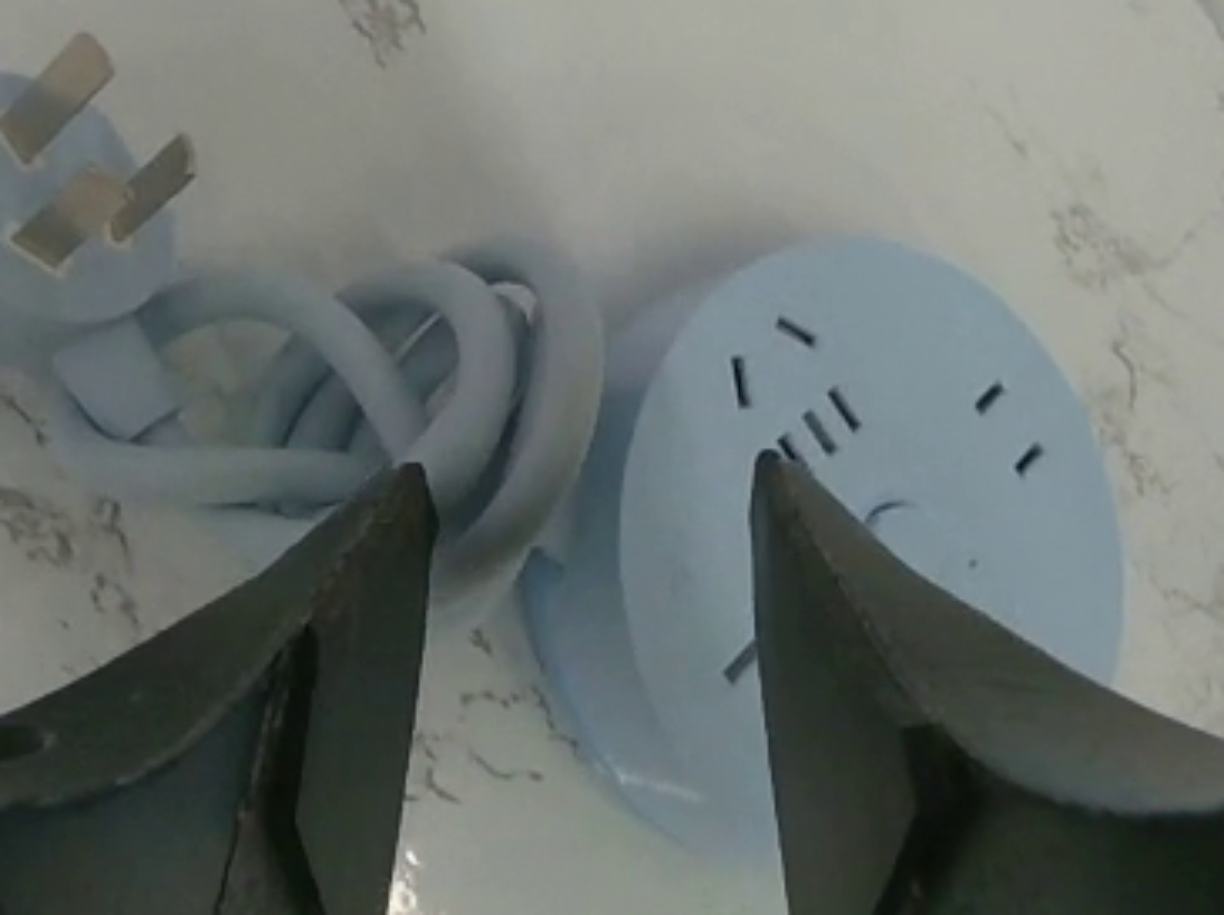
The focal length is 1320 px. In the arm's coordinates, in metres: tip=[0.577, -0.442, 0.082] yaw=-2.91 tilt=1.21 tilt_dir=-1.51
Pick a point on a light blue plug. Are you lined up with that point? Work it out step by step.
Light blue plug: pixel (45, 212)
Going straight down, the gripper lands at: (553, 509)
Offset right in the picture ≈ -0.060 m
Offset up in the picture ≈ 0.039 m
Picture right, in the arm's axes = (cos(yaw), sin(yaw)) = (cos(-2.91), sin(-2.91)) = (-0.973, -0.230)
Picture up, in the arm's axes = (-sin(yaw), cos(yaw)) = (0.230, -0.973)
Move = offset right × picture right + offset up × picture up = -0.060 × (-0.973, -0.230) + 0.039 × (0.230, -0.973) = (0.067, -0.024) m
Target = tip + move = (0.577, -0.442) + (0.067, -0.024) = (0.644, -0.466) m
Distance to move = √(0.067² + (-0.024)²) = 0.071 m
Lined up (within 0.02 m)? 0.071 ≥ 0.02, so no
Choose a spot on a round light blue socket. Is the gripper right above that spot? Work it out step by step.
Round light blue socket: pixel (977, 517)
Going straight down, the gripper lands at: (553, 509)
Offset right in the picture ≈ 0.082 m
Offset up in the picture ≈ 0.007 m
Picture right, in the arm's axes = (cos(yaw), sin(yaw)) = (cos(-2.91), sin(-2.91)) = (-0.973, -0.230)
Picture up, in the arm's axes = (-sin(yaw), cos(yaw)) = (0.230, -0.973)
Move = offset right × picture right + offset up × picture up = 0.082 × (-0.973, -0.230) + 0.007 × (0.230, -0.973) = (-0.078, -0.026) m
Target = tip + move = (0.577, -0.442) + (-0.078, -0.026) = (0.499, -0.468) m
Distance to move = √((-0.078)² + (-0.026)²) = 0.082 m
Lined up (within 0.02 m)? 0.082 ≥ 0.02, so no
